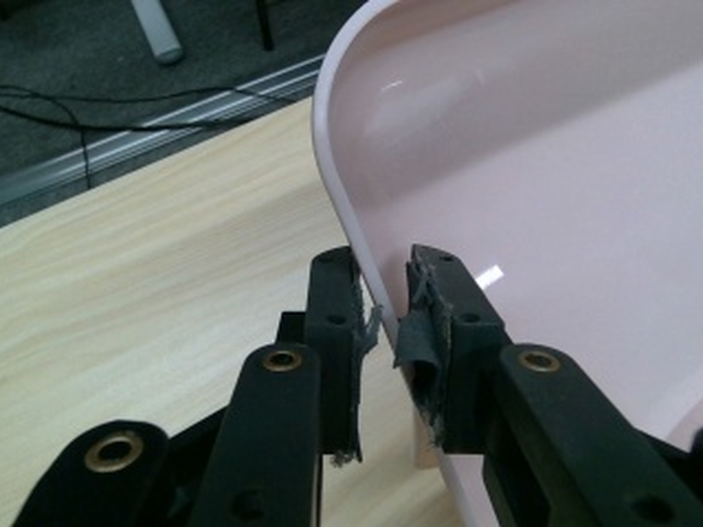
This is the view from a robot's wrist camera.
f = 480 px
Tell me the distance from the viewpoint to the spot at pixel 84,132. Answer in inches.
=> 43.7
Tell me how far it is between the spot at pixel 211,102 and the spot at pixel 172,356. Answer in inches.
=> 40.0
How far does the spot at pixel 211,102 lie from the point of view of this shot in inches?
=> 45.3
The spot at pixel 233,29 or the spot at pixel 172,356, which one's closer?
=> spot at pixel 172,356
Report the depth value at the spot at pixel 198,62. Answer in inches.
=> 47.3
How far away does the spot at pixel 38,306 sit from the point where this was shot in inches?
=> 11.2
Find the distance between the spot at pixel 69,299 and the camera. Answer in inches.
=> 11.2
What distance separates the spot at pixel 84,132 from the spot at pixel 38,306 in inches?
=> 39.2
